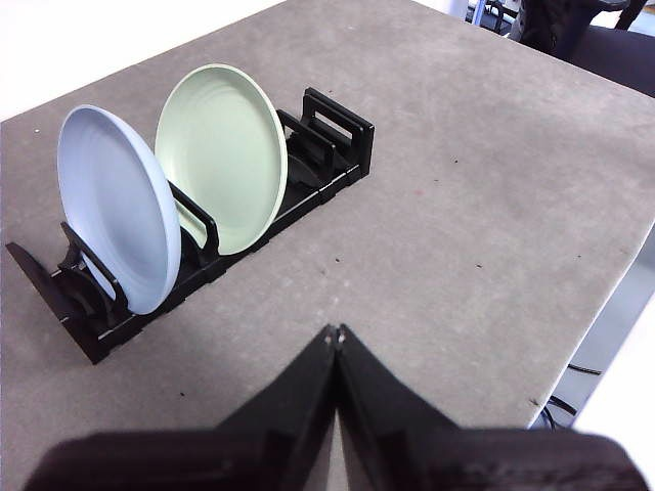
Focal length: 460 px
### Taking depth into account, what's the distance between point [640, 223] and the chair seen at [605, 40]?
About 115.2 cm

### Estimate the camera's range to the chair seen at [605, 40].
About 145.4 cm

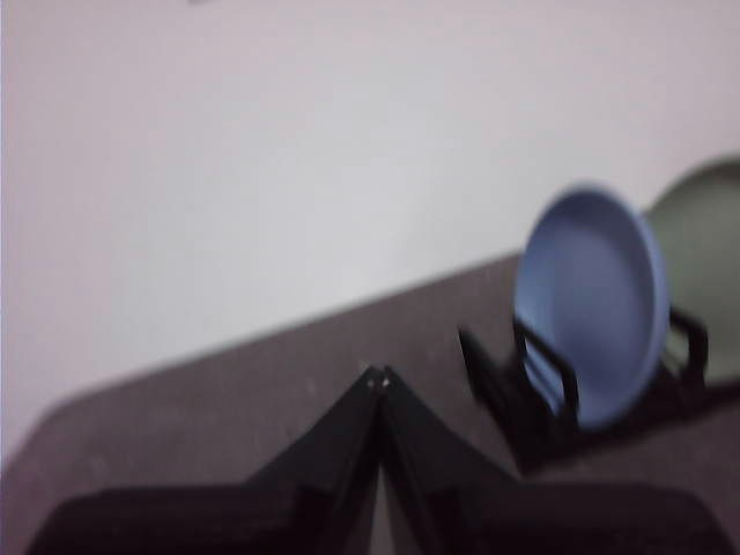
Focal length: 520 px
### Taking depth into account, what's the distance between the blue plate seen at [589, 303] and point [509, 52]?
About 46.3 cm

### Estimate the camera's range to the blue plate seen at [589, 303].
About 44.6 cm

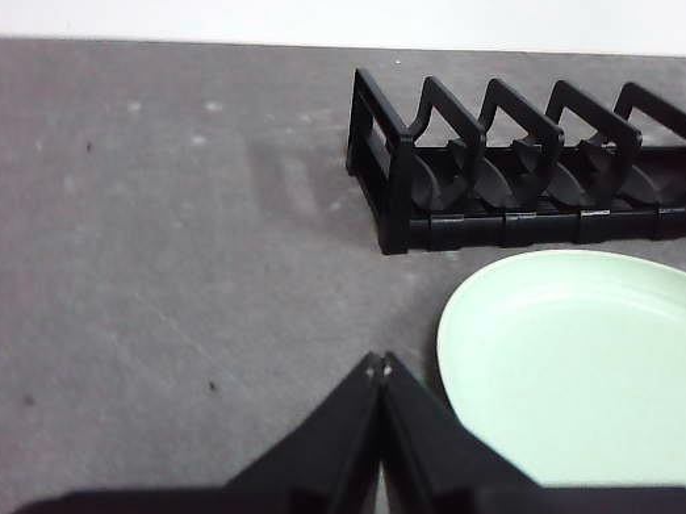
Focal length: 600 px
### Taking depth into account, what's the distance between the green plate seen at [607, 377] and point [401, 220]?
About 14.4 cm

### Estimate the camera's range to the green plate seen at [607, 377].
About 28.8 cm

